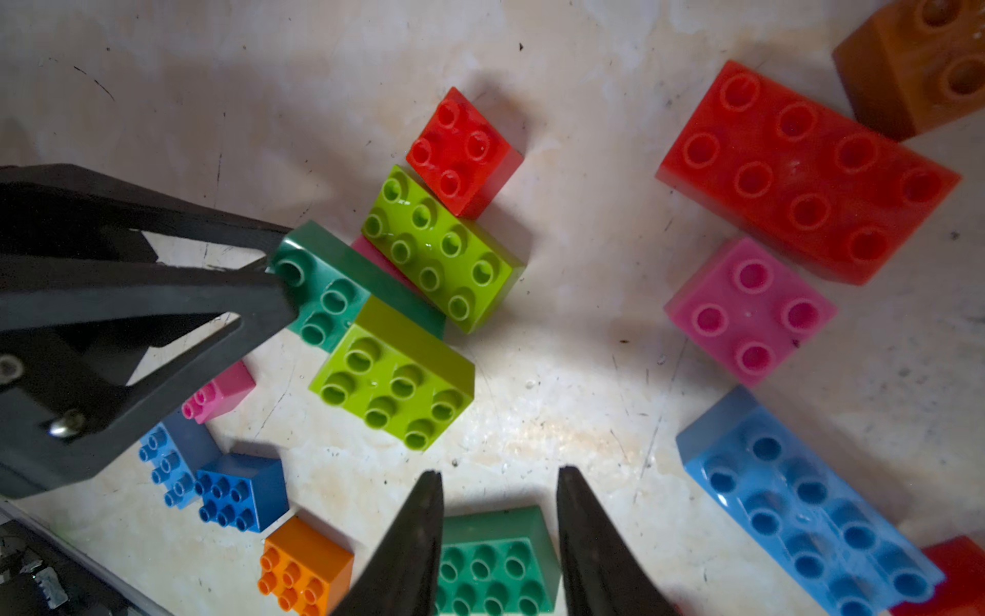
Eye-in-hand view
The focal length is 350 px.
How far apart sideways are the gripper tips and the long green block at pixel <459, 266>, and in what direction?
The lateral offset of the long green block at pixel <459, 266> from the gripper fingertips is 0.6 inches left.
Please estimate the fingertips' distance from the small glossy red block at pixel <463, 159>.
The distance from the fingertips to the small glossy red block at pixel <463, 159> is 4.2 inches.
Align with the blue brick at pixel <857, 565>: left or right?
Measured against the claw, the blue brick at pixel <857, 565> lies right.
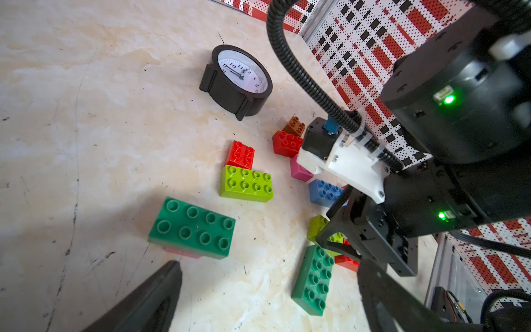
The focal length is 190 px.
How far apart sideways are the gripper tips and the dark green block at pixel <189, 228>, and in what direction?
The lateral offset of the dark green block at pixel <189, 228> from the gripper fingertips is 2.5 inches left.
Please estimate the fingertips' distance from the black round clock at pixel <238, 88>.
The distance from the fingertips to the black round clock at pixel <238, 88> is 9.2 inches.
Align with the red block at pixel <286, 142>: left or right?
Measured against the claw, the red block at pixel <286, 142> lies right.
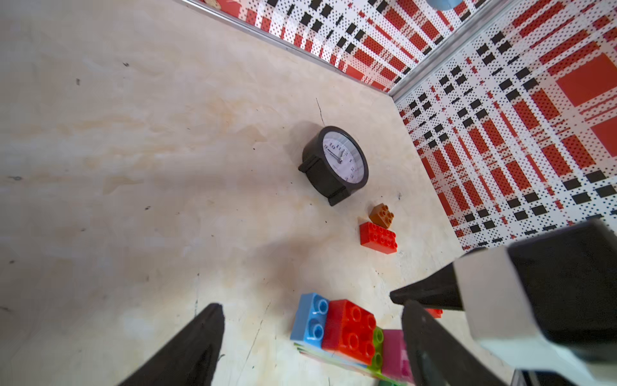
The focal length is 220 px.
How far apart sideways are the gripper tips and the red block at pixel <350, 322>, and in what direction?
The lateral offset of the red block at pixel <350, 322> from the gripper fingertips is 1.1 inches right.
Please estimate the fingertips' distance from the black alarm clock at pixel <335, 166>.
The distance from the fingertips to the black alarm clock at pixel <335, 166> is 10.0 inches.
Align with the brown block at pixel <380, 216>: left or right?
Measured against the claw, the brown block at pixel <380, 216> lies right.
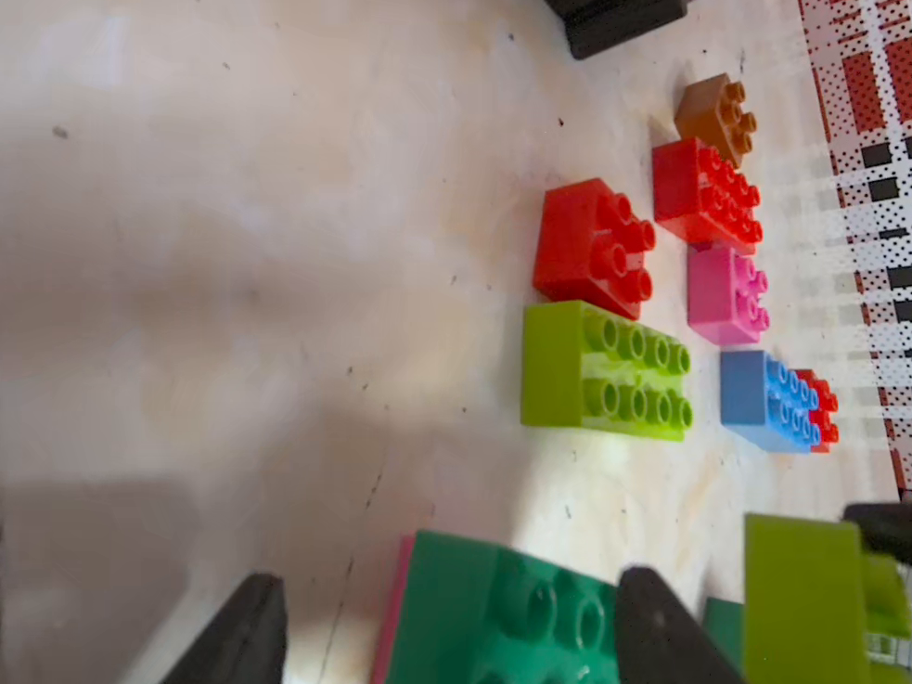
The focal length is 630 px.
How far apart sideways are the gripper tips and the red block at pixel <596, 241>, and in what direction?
The lateral offset of the red block at pixel <596, 241> from the gripper fingertips is 1.7 inches right.
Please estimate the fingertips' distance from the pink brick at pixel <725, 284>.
The distance from the fingertips to the pink brick at pixel <725, 284> is 8.2 inches.
